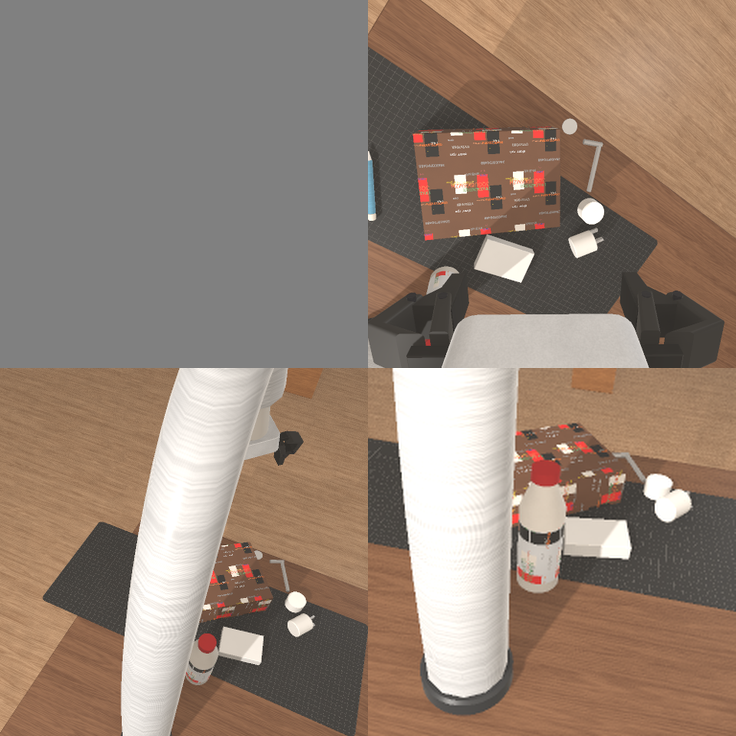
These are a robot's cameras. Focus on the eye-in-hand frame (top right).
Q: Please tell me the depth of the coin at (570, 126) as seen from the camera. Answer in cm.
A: 52.1 centimetres
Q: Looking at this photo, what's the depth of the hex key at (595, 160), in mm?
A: 541 millimetres
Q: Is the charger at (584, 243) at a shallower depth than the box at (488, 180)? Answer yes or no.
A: no
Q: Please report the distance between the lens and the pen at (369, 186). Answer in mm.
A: 457 millimetres
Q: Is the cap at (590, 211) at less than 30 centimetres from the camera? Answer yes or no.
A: no
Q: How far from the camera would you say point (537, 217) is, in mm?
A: 480 millimetres
